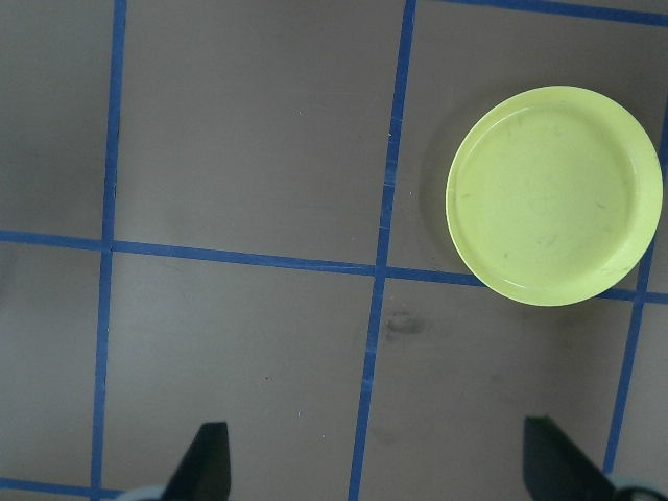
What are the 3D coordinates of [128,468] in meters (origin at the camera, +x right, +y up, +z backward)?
(-0.197, -0.206, -0.454)

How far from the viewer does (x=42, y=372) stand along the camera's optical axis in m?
0.442

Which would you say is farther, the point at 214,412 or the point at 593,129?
the point at 214,412

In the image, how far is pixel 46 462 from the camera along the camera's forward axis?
1.485 ft

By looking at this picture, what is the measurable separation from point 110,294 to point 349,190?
9.20 inches

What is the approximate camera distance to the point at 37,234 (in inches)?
16.77

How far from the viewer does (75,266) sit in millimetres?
430

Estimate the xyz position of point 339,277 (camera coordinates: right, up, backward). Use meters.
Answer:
(0.001, -0.024, -0.432)

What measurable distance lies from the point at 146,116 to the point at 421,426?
0.371m

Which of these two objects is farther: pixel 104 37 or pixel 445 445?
pixel 445 445

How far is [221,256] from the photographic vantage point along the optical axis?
42.9 cm

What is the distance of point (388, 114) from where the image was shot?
415mm

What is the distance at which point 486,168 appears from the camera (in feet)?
1.372

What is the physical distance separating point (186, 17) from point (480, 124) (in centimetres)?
26.3

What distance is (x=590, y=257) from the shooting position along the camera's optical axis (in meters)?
0.426

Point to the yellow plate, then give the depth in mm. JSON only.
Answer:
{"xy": [552, 194], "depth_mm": 422}

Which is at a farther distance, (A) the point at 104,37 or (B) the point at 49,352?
(B) the point at 49,352

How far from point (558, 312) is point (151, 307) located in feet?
1.207
